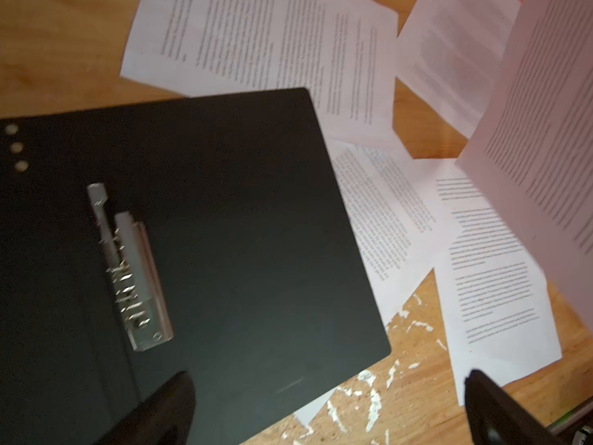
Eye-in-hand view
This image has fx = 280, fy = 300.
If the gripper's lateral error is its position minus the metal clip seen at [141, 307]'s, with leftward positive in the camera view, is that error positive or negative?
Negative
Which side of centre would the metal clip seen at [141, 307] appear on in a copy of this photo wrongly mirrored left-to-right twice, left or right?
Left
